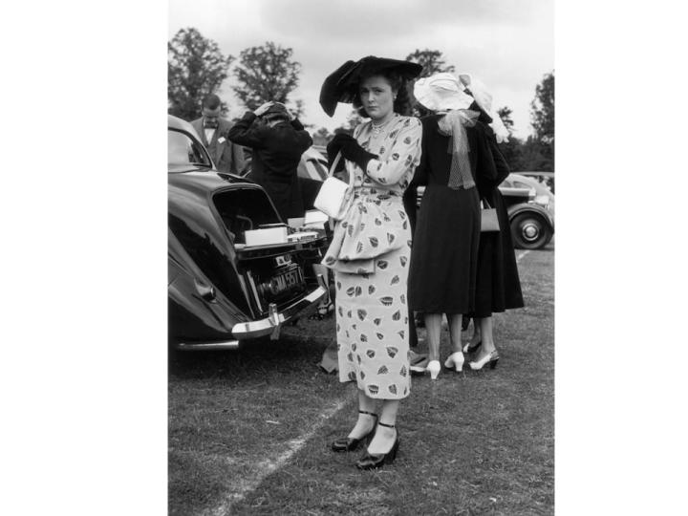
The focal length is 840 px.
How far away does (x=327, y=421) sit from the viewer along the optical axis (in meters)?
3.87

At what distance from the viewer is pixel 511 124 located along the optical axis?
4.59 metres

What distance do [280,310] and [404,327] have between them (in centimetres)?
145

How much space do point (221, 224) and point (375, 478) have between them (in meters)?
1.73

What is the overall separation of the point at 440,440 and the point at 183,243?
1.65 m

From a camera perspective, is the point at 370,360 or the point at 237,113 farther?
the point at 237,113

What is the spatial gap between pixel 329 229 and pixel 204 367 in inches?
47.0

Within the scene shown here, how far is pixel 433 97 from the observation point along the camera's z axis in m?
4.47

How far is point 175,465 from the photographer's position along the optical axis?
3235 mm

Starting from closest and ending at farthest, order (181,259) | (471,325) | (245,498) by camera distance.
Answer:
(245,498) → (181,259) → (471,325)

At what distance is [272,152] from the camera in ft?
18.6

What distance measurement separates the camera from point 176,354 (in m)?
4.45

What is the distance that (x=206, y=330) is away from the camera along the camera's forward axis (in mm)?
4383

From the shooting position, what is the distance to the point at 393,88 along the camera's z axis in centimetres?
344

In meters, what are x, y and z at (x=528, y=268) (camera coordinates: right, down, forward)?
(2.31, 0.13, 10.40)

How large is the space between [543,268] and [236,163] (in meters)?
5.51

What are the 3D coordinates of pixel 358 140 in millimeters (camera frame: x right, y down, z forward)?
(62, -487, 3474)

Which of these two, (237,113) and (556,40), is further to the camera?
(237,113)

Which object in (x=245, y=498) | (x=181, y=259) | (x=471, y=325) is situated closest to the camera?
(x=245, y=498)

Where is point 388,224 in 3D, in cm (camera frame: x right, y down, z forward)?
(18, -14, 336)

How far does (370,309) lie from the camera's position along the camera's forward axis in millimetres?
3377

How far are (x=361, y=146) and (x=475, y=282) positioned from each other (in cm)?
194

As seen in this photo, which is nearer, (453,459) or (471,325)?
(453,459)
